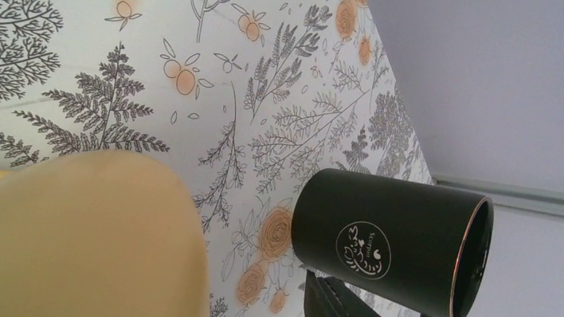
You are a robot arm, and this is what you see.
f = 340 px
**Is the black cup small enough across to fit a 40 millimeters opening?
[a] Yes
[b] No**
b

**Check the length of the black cup.
[a] 65 millimeters
[b] 602 millimeters
[c] 286 millimeters
[d] 136 millimeters**
d

